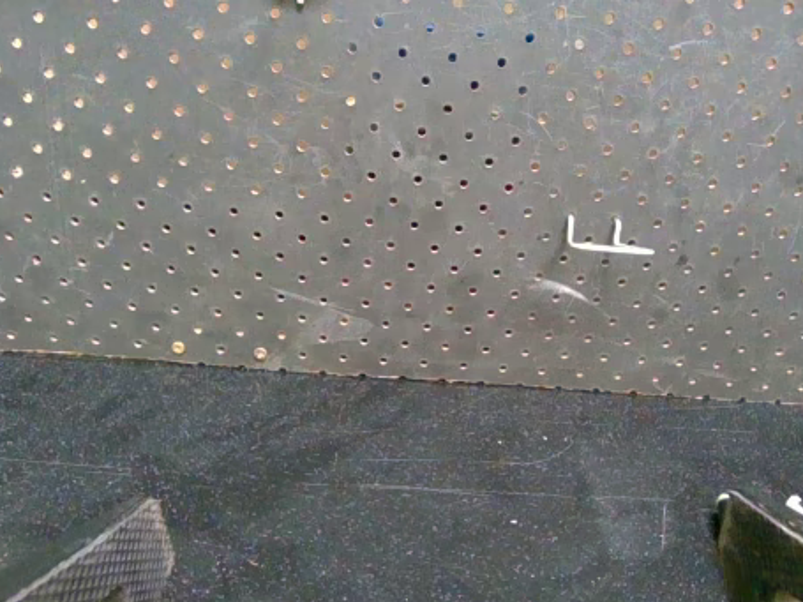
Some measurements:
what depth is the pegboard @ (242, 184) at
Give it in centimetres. 32.3
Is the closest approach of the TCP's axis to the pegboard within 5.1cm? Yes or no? no
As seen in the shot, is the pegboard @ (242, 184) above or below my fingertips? above
